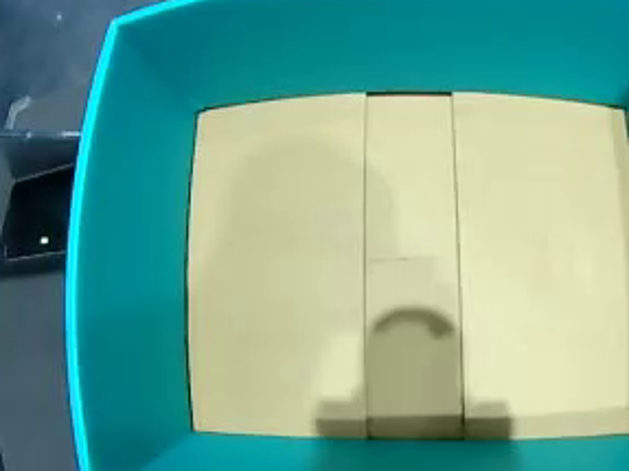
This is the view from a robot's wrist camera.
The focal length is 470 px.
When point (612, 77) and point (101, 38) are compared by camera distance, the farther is point (101, 38).
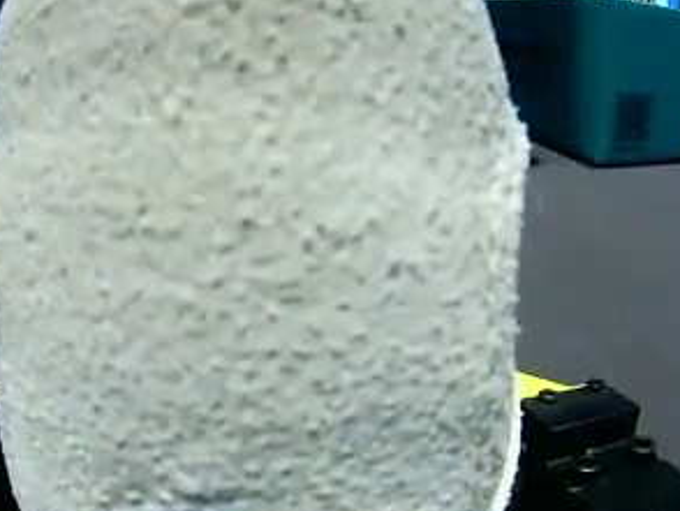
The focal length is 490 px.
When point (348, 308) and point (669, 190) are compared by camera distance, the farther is point (669, 190).
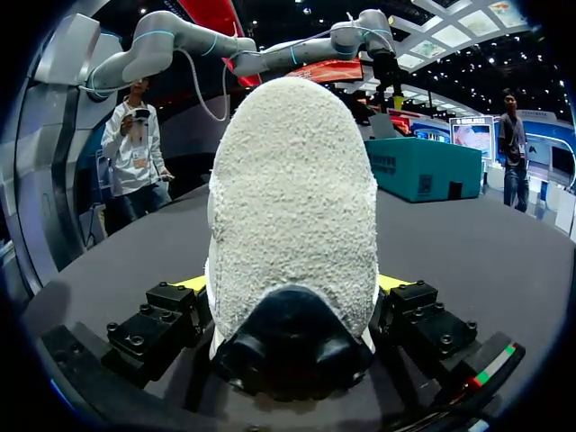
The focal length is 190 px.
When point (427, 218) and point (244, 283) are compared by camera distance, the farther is point (427, 218).
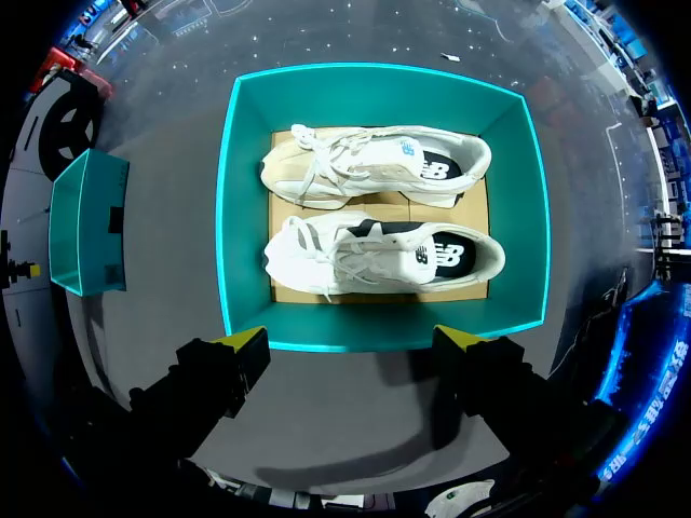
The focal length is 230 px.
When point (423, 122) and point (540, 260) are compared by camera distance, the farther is point (423, 122).
